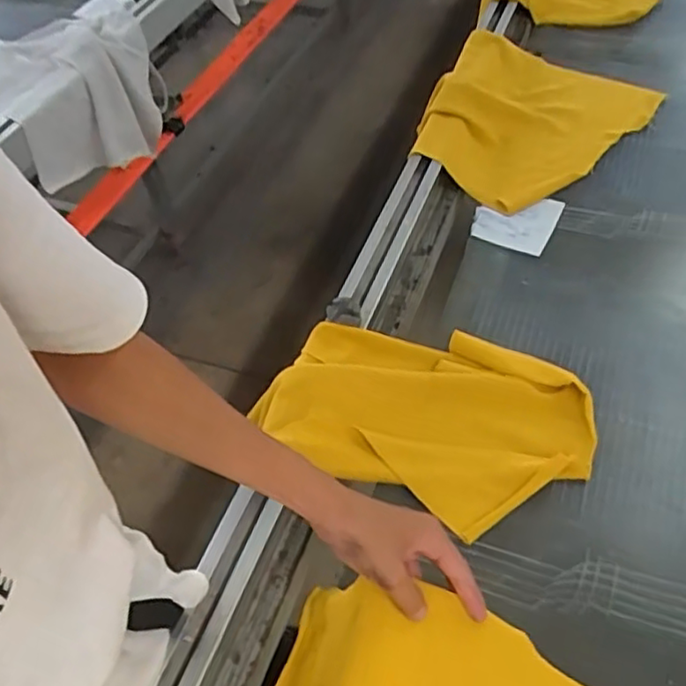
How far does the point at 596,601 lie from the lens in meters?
0.566

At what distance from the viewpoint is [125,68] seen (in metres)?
1.248

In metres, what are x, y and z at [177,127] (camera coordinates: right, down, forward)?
(-0.391, -0.510, 1.535)

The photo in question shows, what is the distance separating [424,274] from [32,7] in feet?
3.595

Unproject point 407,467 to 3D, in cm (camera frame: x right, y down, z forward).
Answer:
(6.5, 12.4, 64.7)

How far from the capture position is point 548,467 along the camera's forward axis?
61.6 cm

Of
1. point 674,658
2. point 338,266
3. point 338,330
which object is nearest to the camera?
point 674,658

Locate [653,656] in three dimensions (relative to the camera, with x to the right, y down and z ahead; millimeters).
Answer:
(255, 257, 533)

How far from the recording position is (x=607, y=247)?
0.840 m

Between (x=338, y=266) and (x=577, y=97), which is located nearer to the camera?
(x=577, y=97)

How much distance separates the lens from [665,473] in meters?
0.642

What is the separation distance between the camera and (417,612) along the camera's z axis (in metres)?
0.506

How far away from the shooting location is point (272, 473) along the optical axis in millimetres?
490

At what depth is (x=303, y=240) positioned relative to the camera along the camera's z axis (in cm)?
193.0

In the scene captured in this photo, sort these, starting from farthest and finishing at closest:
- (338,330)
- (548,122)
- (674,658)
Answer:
(548,122), (338,330), (674,658)

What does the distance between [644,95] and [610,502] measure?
0.687 metres

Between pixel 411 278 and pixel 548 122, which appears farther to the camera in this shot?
pixel 548 122

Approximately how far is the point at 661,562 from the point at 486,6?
3.456 feet

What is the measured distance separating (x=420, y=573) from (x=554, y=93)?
802 mm

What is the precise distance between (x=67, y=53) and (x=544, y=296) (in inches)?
37.68

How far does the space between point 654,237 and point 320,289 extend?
1100mm

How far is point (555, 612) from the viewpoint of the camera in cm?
56.2

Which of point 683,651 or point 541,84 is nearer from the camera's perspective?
point 683,651
